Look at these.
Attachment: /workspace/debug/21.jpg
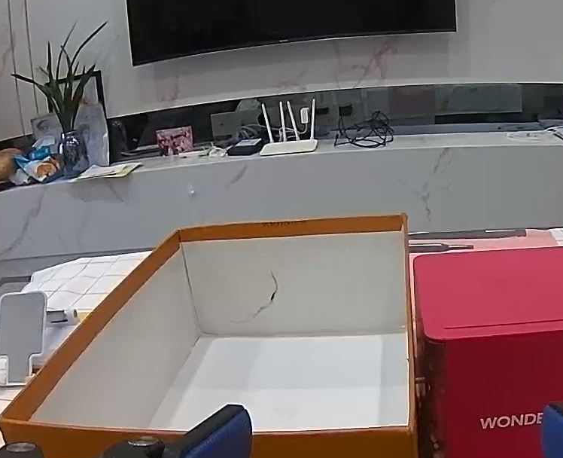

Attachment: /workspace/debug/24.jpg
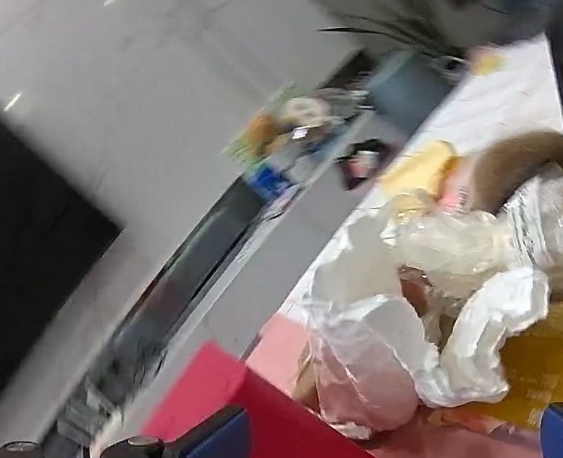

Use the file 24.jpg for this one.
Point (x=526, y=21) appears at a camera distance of 2.4 meters.
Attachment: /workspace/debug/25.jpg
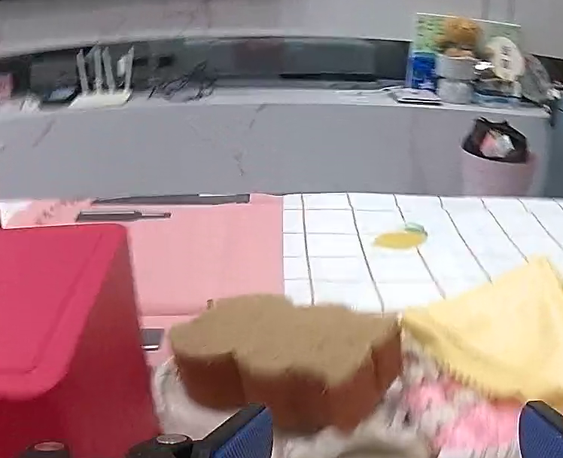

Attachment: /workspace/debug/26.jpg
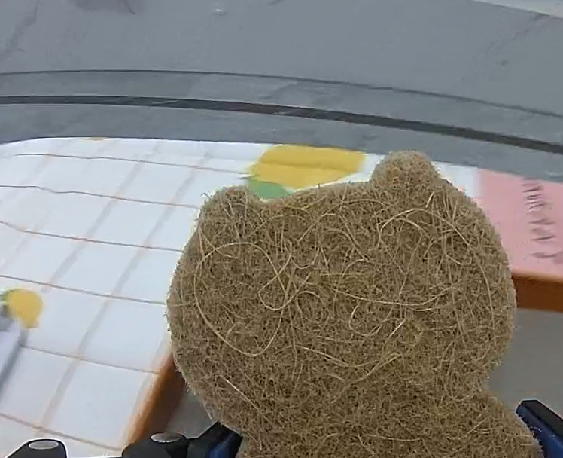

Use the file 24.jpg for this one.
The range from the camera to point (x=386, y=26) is 2.2 meters.
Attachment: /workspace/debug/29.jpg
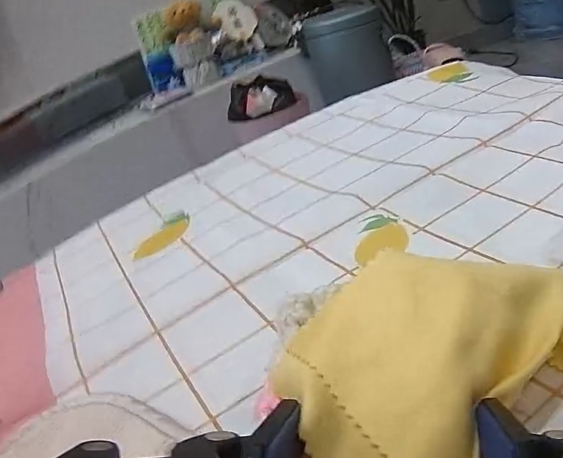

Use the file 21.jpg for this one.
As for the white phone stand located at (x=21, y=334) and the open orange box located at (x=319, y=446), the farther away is the white phone stand.
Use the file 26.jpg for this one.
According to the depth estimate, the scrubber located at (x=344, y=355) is 0.1 meters from the camera.
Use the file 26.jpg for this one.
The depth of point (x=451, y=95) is 1.5 meters.
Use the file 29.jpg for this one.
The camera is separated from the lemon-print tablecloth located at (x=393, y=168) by 0.4 meters.
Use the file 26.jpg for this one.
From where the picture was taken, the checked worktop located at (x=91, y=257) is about 0.4 meters away.
